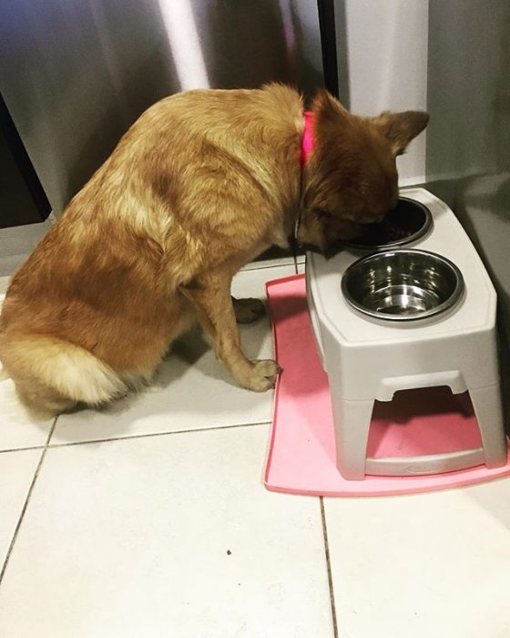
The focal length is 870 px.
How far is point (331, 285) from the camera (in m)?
1.45
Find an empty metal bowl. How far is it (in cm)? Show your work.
Pixel: (402, 284)
Opposite edges: (341, 285), (463, 283)
Size in pixels = √((463 − 341)² + (285 − 283)²) = 122 px
Real size ≈ 20.8 cm
Depth = focal length × real size / size in pixels = 870 × 20.8 / 122 = 148.3 cm
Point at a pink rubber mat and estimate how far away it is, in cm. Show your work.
Pixel: (388, 423)
Opposite edges: (275, 355), (503, 476)
Size in pixels = √((503 − 275)² + (476 − 355)²) = 258 px
Real size ≈ 44.6 cm
Depth = focal length × real size / size in pixels = 870 × 44.6 / 258 = 150.4 cm
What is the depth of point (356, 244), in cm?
150.5
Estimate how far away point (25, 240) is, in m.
2.08
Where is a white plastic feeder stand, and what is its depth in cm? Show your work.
Pixel: (410, 353)
Opposite edges: (410, 189), (410, 473)
Size in pixels = 473 − 189 = 284 px
Real size ≈ 43.8 cm
Depth = focal length × real size / size in pixels = 870 × 43.8 / 284 = 134.2 cm
